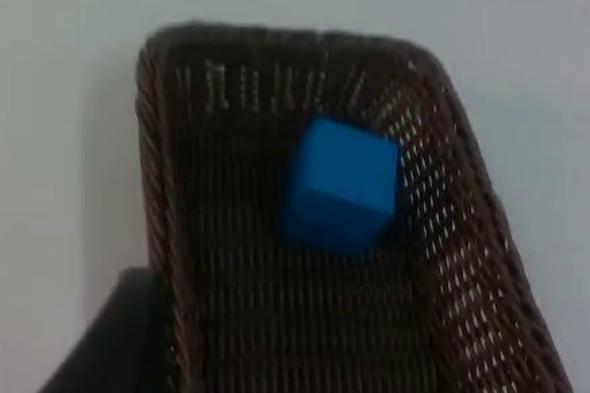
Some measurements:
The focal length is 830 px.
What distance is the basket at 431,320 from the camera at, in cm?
Depth: 45.7 cm.
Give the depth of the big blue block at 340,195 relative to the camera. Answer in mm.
Estimated at 432 mm.
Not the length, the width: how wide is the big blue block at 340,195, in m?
Around 0.056 m, I'd say.
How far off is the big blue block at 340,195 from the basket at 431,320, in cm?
They're about 9.3 cm apart.
